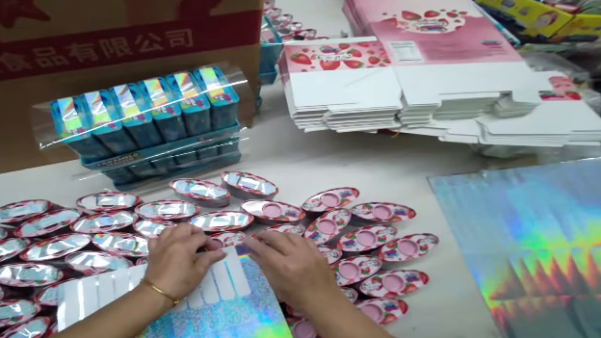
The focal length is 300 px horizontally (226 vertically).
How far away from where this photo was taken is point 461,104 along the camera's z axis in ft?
1.626

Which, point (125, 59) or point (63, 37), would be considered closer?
point (63, 37)

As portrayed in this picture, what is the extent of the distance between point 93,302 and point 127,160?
0.235 metres

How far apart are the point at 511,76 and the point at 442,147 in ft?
0.615

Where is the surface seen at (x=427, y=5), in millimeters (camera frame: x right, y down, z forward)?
(208, -374, 599)

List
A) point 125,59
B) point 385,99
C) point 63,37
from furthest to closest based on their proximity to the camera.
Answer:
point 385,99 → point 125,59 → point 63,37

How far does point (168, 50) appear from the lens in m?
0.336

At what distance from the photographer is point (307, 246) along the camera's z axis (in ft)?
1.212

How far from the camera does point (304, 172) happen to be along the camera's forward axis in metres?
0.561

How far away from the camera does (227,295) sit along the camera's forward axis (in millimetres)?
363

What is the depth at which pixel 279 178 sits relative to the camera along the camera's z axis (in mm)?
543

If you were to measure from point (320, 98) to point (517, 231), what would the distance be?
42.0 centimetres

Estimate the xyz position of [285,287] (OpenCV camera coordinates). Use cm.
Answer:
(-1.8, 17.2, 33.4)

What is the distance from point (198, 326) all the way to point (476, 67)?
59.2 cm

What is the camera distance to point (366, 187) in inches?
22.46

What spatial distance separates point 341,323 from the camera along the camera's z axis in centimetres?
31.5

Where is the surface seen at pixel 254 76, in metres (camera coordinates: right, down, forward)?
(-0.069, -0.180, 0.446)

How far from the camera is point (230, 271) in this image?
376mm

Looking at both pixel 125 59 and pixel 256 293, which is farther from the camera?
pixel 256 293

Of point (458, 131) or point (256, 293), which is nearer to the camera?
point (256, 293)

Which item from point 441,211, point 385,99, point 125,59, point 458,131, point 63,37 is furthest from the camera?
point 441,211

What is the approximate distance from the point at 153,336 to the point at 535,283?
554mm

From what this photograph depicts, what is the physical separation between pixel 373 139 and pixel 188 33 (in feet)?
1.348
